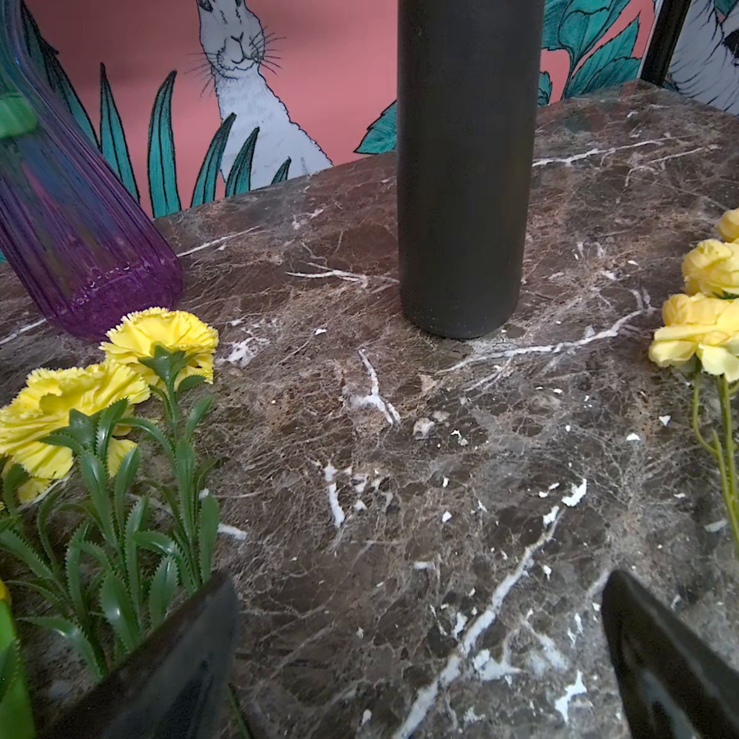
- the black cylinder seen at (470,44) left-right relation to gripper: right
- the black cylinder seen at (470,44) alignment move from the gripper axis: right: 2.6 centimeters; up: 12.4 centimeters
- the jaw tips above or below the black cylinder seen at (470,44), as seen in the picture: below
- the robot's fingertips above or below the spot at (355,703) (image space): above
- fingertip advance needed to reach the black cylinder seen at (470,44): 17.8 centimeters
